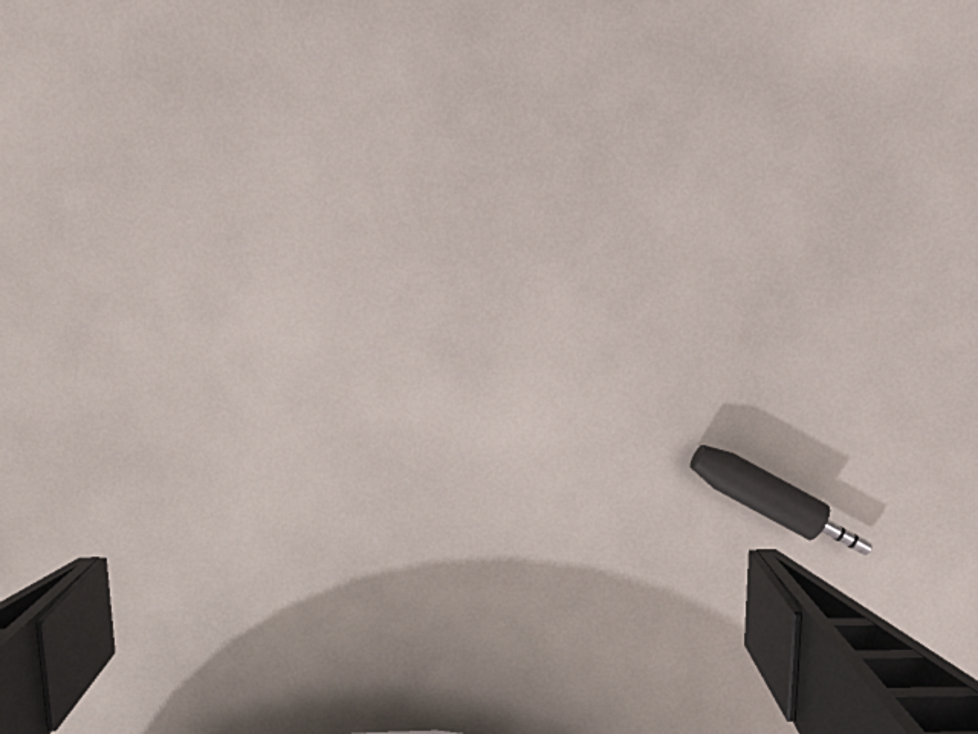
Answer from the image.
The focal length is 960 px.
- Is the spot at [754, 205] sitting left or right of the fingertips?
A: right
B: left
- A
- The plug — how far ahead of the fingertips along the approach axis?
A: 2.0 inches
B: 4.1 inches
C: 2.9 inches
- C
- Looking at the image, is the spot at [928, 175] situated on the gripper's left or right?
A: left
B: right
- B
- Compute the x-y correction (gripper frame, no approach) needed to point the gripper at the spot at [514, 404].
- Right 0.6 inches, up 0.4 inches
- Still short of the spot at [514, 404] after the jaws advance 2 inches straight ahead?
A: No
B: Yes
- B
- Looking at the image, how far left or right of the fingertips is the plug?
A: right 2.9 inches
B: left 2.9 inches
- A
